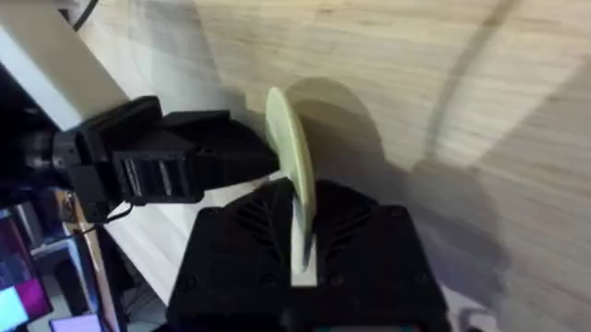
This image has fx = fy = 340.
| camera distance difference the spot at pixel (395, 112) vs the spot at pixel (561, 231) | 3.9 centimeters. |
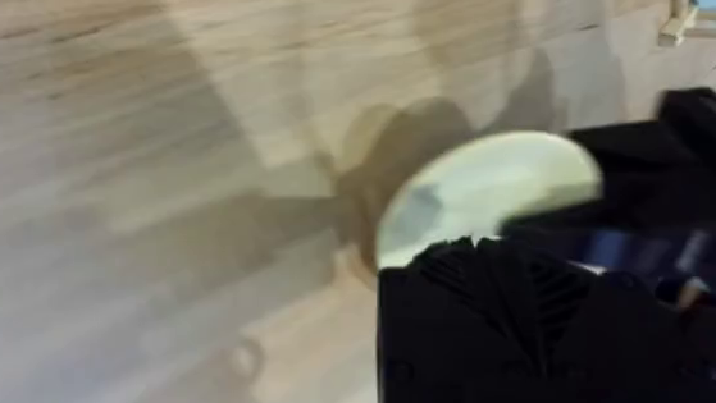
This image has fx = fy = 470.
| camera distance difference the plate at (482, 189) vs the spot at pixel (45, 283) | 7.1 centimeters. |
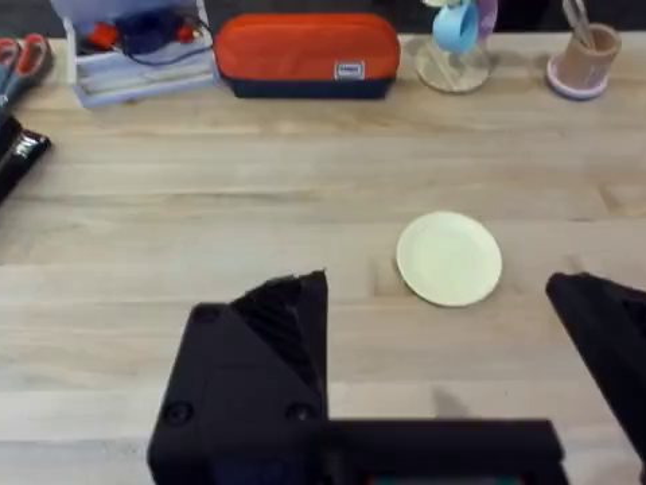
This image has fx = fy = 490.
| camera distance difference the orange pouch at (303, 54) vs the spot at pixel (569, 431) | 14.4 centimeters. |
